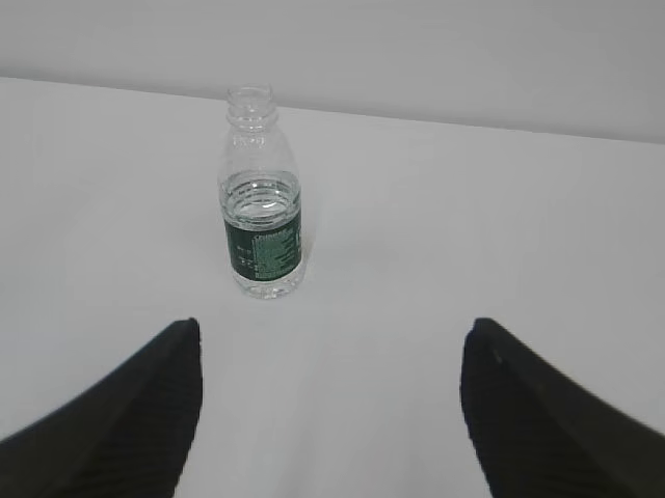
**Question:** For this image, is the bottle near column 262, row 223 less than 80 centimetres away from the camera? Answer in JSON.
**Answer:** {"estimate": true}

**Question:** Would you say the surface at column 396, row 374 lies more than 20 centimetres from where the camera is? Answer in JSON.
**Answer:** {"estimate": true}

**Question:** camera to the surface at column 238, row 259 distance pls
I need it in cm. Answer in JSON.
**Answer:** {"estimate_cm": 39.0}

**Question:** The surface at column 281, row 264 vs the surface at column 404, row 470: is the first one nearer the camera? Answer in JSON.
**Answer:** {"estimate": false}

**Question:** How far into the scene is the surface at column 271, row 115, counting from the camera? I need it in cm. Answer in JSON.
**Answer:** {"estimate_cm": 33.5}

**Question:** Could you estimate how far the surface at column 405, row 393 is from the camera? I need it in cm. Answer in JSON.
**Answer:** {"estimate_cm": 35.5}

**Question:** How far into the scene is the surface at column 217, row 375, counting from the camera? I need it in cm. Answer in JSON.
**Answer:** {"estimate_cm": 36.6}

